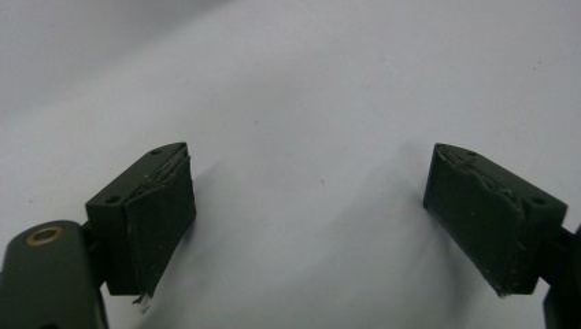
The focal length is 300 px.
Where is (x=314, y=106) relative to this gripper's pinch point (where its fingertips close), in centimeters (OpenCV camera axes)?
(0.0, -2.6, 0.9)

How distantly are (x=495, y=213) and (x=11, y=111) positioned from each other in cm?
16.7

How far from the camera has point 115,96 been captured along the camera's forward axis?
4.76 inches

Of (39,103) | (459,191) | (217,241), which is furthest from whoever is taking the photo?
(39,103)

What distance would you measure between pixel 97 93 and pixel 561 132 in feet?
0.617

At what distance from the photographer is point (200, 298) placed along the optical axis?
0.089 m

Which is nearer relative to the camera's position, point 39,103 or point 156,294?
point 156,294

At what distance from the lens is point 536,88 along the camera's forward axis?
127 millimetres

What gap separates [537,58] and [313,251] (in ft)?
0.448

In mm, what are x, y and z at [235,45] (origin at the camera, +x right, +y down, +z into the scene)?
(-25, -54, 135)

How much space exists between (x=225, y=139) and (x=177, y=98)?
29mm

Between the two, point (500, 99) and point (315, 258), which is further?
point (500, 99)

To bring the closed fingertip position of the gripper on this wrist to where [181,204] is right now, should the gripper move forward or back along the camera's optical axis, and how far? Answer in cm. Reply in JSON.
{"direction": "back", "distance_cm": 3.0}

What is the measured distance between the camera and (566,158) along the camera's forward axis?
113mm

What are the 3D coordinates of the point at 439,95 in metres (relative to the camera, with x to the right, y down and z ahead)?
(0.063, -0.029, 0.125)

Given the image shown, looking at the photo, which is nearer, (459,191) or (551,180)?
(459,191)

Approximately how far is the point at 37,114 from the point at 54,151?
0.020 metres

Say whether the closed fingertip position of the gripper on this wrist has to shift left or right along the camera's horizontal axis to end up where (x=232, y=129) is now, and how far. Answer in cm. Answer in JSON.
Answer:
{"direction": "left", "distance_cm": 3.2}

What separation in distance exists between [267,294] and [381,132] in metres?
0.072

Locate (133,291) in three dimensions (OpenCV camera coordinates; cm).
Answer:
(-3.4, 2.8, 6.4)

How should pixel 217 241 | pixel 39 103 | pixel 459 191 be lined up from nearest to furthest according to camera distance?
pixel 459 191 < pixel 217 241 < pixel 39 103

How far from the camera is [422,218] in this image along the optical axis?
0.102 m

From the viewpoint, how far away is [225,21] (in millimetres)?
141

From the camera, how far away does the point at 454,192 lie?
0.258 feet

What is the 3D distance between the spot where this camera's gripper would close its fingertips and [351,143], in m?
0.017

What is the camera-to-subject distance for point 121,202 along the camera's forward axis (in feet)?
0.195

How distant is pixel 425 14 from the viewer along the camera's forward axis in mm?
147
